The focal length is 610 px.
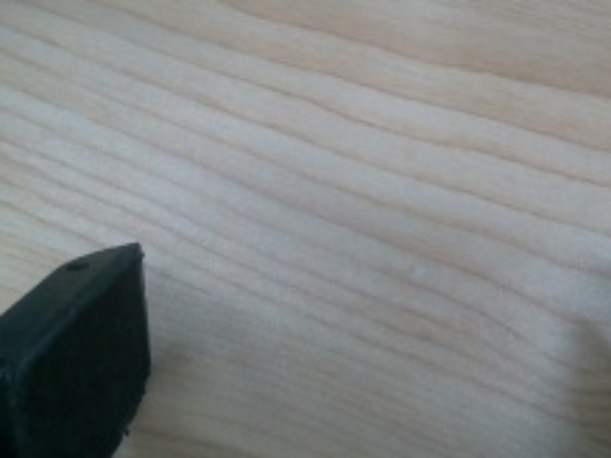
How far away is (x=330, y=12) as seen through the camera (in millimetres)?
144

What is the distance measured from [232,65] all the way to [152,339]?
0.064 metres

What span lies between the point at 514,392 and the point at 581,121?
0.061 meters

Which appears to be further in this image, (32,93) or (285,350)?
(32,93)

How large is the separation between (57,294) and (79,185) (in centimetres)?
5.4

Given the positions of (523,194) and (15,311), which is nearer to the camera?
(15,311)

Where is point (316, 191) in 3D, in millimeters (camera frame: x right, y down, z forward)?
(2, -7, 120)

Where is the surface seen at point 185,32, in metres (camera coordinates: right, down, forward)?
(-0.027, -0.045, 0.143)

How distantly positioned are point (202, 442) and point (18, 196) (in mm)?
62

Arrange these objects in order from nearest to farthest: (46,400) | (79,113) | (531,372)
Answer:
(46,400) → (531,372) → (79,113)

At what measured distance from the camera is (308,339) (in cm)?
10.5

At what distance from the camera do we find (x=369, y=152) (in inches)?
4.87

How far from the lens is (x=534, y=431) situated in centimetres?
9.5

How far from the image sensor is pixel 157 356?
10.5 cm

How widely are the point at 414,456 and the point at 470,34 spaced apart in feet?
0.309

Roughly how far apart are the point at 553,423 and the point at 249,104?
86mm

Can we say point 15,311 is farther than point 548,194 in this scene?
No

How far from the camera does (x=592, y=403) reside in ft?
0.319

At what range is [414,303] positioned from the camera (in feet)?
0.352

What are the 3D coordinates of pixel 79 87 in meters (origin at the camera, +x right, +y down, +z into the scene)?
(-0.049, -0.031, 0.136)

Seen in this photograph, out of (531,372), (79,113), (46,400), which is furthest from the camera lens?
(79,113)

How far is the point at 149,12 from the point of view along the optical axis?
14.6cm

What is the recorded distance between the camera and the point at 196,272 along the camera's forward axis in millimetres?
112
